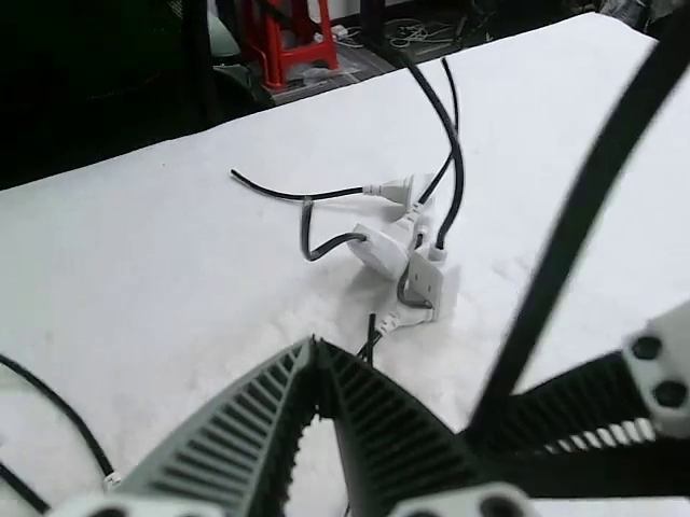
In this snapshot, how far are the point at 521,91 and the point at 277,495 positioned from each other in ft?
1.55

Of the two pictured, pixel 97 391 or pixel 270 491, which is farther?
pixel 97 391

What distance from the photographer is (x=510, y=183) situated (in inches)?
15.01

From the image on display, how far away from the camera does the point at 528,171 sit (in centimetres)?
38.9

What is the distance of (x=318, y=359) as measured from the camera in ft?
0.40

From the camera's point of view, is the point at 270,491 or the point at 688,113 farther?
the point at 688,113

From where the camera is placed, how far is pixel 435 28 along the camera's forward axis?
201.1 cm

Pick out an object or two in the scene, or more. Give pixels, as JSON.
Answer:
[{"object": "held cord", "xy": [582, 215]}]

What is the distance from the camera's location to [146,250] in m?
0.37

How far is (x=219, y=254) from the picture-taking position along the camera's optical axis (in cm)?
35.7

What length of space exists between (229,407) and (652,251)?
0.33 m

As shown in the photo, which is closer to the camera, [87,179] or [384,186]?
[384,186]

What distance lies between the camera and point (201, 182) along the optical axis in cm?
41.6

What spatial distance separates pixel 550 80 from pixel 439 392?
14.14 inches

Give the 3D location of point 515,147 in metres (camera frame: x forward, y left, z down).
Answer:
(0.412, -0.144, -0.097)

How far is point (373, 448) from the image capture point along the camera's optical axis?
0.303ft

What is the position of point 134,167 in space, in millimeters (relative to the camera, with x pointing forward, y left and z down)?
(439, 190, -84)

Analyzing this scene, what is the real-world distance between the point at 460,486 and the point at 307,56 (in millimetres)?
1829
